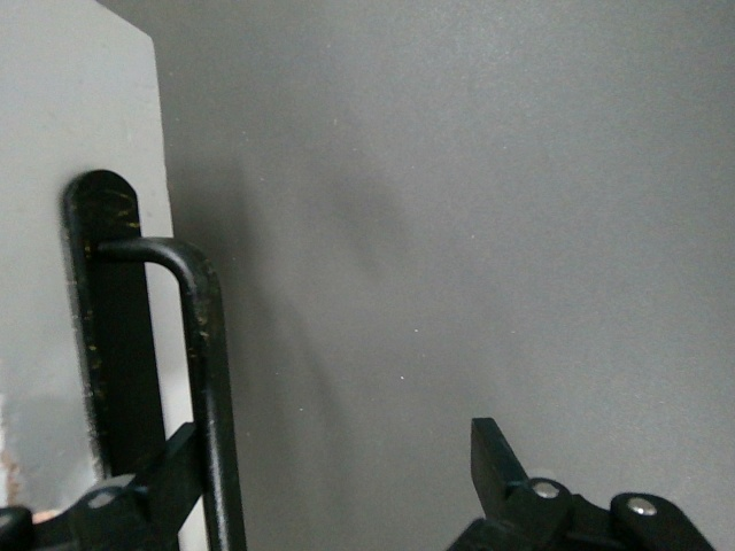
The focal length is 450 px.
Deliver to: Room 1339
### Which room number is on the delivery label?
Room 1339

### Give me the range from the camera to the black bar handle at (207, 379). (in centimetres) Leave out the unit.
12.8

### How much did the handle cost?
Can't tell from the photo

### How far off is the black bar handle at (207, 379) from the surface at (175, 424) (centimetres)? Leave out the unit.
5.1

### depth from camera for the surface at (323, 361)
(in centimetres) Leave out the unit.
29.3

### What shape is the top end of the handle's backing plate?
Rounded

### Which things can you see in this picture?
A pull handle on a pale panel, a plain grey surface behind it, and two dark gripper fingers.

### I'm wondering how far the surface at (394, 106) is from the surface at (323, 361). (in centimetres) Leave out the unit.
16.5

